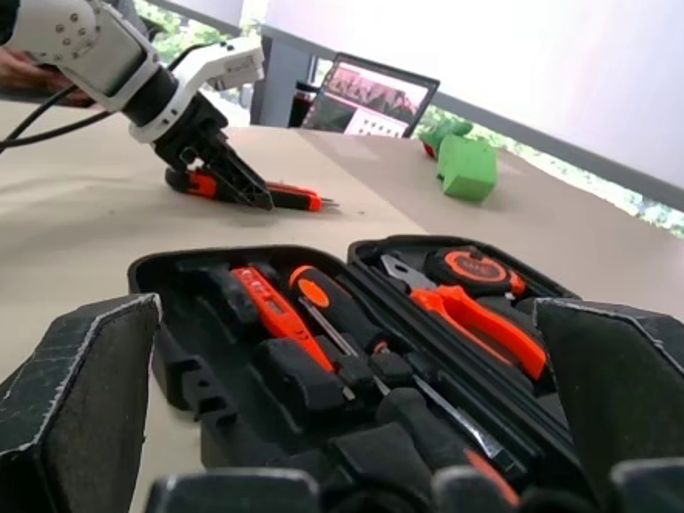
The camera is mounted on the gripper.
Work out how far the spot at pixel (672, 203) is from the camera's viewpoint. approx. 85.2 cm
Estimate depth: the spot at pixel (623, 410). approx. 7.8 cm
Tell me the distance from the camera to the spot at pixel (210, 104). approx. 47.7 cm
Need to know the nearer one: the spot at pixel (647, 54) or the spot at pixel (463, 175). the spot at pixel (463, 175)
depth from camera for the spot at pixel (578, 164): approx. 93.1 cm
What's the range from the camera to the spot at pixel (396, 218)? approx. 59.6 cm
